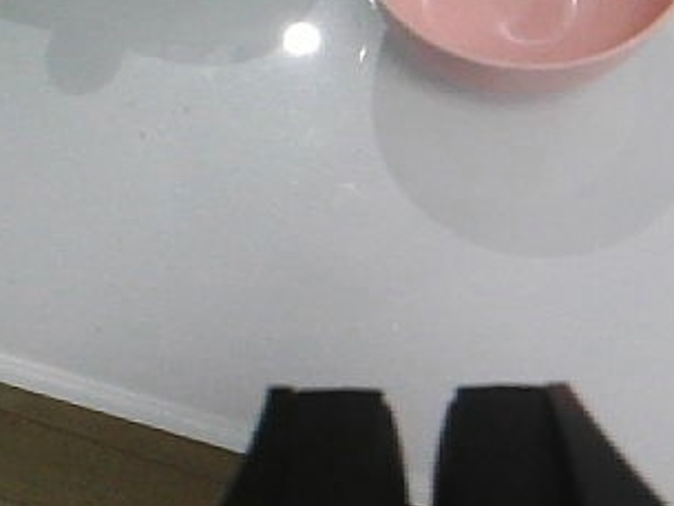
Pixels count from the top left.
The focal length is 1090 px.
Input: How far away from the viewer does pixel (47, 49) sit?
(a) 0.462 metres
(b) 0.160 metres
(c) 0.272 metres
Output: (a)
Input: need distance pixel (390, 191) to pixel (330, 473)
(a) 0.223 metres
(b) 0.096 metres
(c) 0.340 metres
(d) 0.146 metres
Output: (c)
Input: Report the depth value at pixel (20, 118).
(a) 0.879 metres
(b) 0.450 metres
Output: (b)
